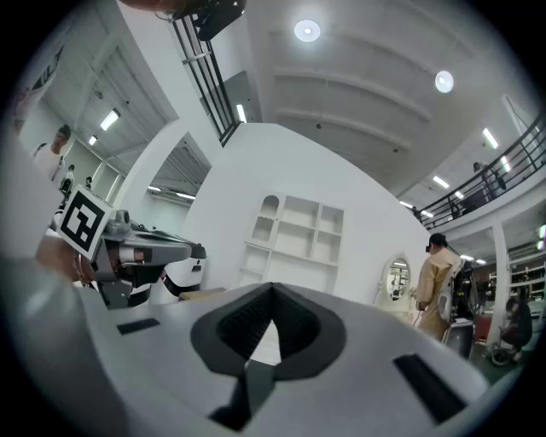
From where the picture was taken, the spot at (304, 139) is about 2.13 metres away.
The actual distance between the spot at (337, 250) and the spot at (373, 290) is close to 0.77 metres.
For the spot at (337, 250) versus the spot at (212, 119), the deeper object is the spot at (212, 119).
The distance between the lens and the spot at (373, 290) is 1.23 metres.
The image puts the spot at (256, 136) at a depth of 2.24 metres.
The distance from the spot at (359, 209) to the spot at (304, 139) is 1.58 metres.
